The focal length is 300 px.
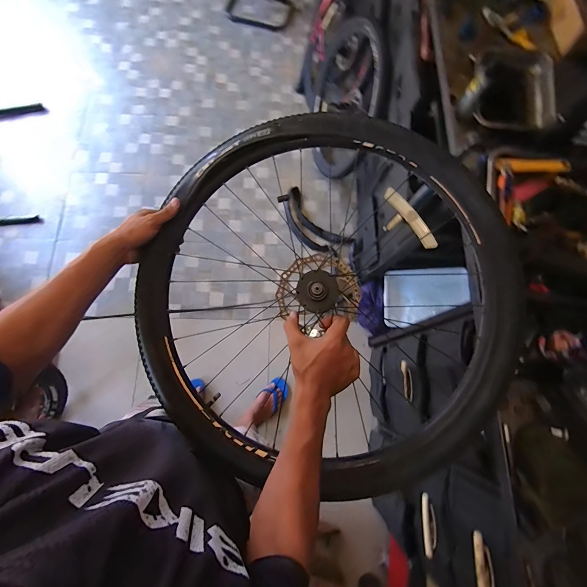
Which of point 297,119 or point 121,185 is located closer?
point 297,119

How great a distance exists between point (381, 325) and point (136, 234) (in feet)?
3.770

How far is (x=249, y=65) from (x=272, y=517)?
8.001 ft

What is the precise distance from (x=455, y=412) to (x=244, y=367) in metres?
1.103

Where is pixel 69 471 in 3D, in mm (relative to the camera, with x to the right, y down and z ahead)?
(-182, 145, 246)

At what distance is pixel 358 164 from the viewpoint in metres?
1.487

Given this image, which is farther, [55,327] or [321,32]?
[321,32]

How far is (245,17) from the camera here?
202.7 centimetres

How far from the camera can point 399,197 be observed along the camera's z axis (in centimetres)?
52.4

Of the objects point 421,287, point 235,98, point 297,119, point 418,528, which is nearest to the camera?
point 297,119

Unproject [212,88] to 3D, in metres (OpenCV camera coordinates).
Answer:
(-0.480, -1.206, 1.781)

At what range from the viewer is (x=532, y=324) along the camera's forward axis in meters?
0.601

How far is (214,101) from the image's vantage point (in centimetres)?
180.8

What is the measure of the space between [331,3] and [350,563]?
104.08 inches

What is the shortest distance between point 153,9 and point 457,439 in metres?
2.782

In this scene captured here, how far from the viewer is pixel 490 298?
1.560 feet

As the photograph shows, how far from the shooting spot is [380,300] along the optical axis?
1.399 meters

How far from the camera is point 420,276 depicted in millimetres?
1297

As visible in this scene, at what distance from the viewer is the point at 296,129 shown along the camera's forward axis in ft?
1.731

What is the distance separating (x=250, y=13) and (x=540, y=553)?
2.852 metres

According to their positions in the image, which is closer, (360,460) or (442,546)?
(360,460)

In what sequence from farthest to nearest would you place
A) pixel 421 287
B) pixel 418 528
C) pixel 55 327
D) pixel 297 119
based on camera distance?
pixel 421 287 → pixel 418 528 → pixel 297 119 → pixel 55 327

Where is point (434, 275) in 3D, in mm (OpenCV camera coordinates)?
(590, -75, 1266)
